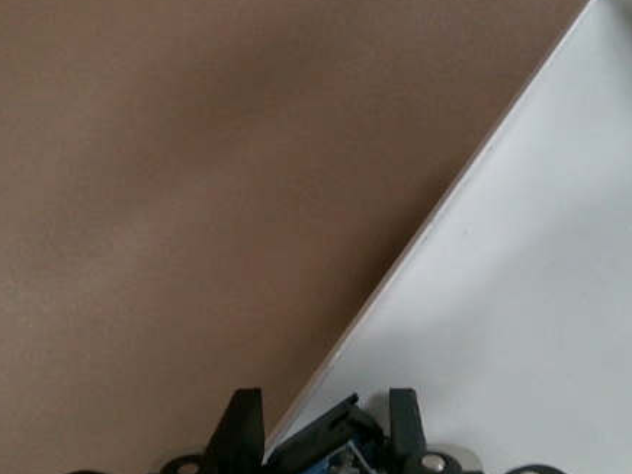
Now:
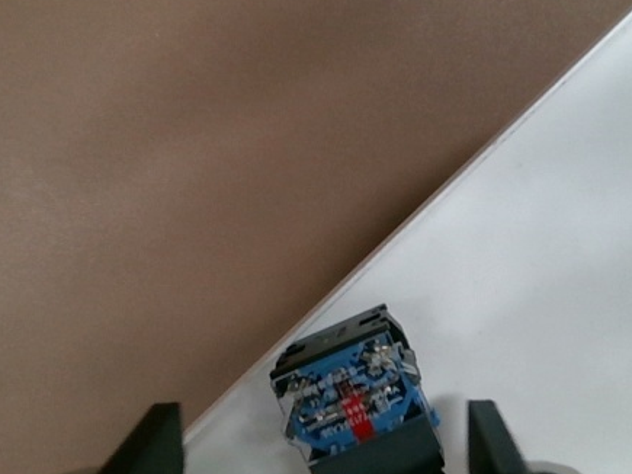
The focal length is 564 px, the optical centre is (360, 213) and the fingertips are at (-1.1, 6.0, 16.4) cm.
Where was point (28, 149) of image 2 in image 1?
[4, 260]
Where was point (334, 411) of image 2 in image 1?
out of view
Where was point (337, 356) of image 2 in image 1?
out of view
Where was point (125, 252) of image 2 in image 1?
[119, 343]
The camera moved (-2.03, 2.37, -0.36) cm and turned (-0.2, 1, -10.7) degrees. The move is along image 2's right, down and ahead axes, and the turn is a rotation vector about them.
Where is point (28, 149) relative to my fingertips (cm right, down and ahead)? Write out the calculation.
Same point in image 1: (4, 260)
Lens distortion: small
Corrected for the turn = (4, 260) rotated by (0.2, -1, 10.7) degrees = (-12, 190)
Parallax in y = 190 - 149 = 41 px
Pixels from centre = 190 - 213 = -23 px
Depth = (focal length * move down - pixels from centre * move ahead) / parallax = (564 * 2.37 - (-23) * (-0.36)) / 41 = (1336.68 - 8.28) / 41 = 1328.4 / 41 = 32.4 cm
Right of the camera ≈ -19.3 cm
Down from the camera ≈ -3.7 cm
From the fingertips = (right, down, depth) - fingertips = (-19.3, -3.7, 32.4) - (-1.1, 6.0, 16.4) = (-18.2, -9.7, 16.0) cm
Would the fingertips close on that exact spot? no
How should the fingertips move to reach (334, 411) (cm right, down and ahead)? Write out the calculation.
Same point in image 1: out of view, so can't triangulate
Estimated depth ≈ 14.0 cm
Right of the camera = (x - centre x) * depth / focal length = (334 - 360) * 14.0 / 564 = -0.6 cm
Down from the camera = (y - centre y) * depth / focal length = (411 - 213) * 14.0 / 564 = 4.9 cm
From the fingertips = (right, down, depth) - fingertips = (-0.6, 4.9, 14.0) - (-1.1, 6.0, 16.4) = (0.5, -1.1, -2.4) cm
Would the fingertips close on that exact spot? maybe
